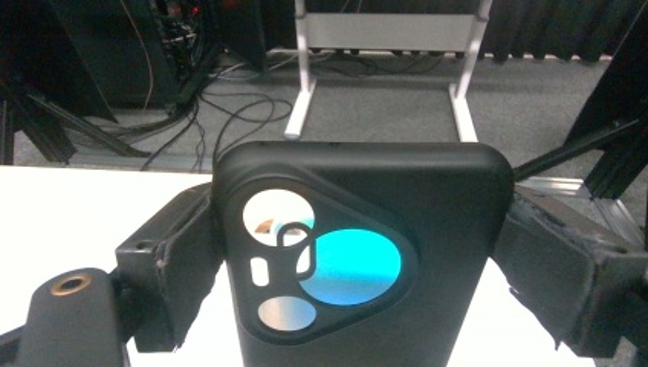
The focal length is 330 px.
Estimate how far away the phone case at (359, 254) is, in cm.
8.8
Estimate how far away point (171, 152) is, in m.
1.43
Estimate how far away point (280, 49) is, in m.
2.00
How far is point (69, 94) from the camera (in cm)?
125.7
